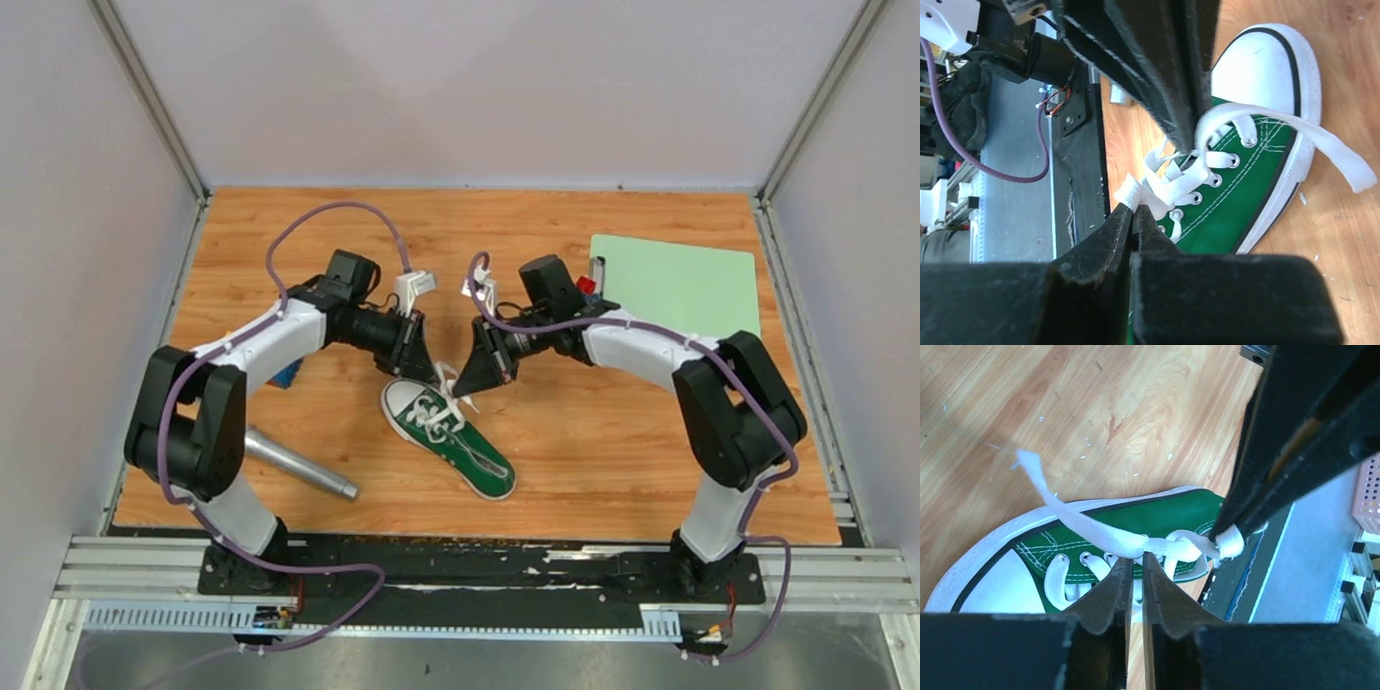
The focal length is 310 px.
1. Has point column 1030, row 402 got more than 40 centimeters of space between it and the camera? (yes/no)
No.
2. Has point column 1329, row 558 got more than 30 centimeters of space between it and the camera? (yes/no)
Yes.
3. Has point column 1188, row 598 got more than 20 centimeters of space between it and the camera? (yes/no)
No.
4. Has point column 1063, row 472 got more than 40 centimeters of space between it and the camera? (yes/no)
No.
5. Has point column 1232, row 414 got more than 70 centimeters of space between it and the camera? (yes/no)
No.
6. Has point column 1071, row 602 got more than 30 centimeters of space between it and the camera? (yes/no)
No.
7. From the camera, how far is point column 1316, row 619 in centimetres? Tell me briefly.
Around 65.6 centimeters.
